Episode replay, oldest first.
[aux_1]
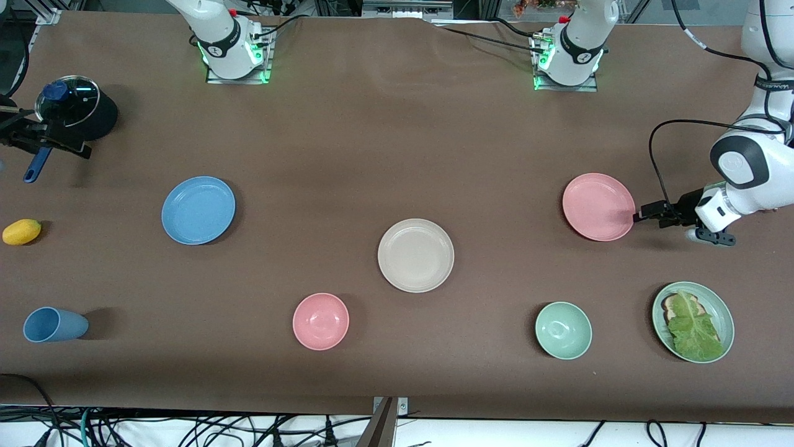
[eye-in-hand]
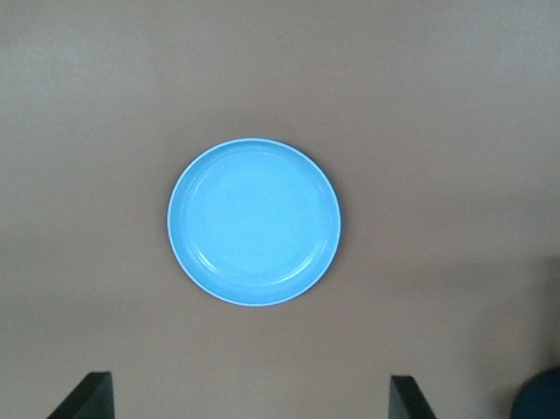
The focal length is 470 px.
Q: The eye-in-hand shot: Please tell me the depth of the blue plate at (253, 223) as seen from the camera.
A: 559mm
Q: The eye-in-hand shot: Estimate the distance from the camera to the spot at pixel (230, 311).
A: 588mm
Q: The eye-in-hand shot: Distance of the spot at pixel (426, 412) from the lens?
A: 122mm
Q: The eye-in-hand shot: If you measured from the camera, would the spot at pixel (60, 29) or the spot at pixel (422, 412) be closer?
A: the spot at pixel (422, 412)
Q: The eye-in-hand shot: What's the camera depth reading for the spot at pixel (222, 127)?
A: 542mm
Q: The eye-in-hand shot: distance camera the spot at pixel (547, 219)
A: 552mm
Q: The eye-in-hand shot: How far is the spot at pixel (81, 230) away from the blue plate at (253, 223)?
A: 211mm
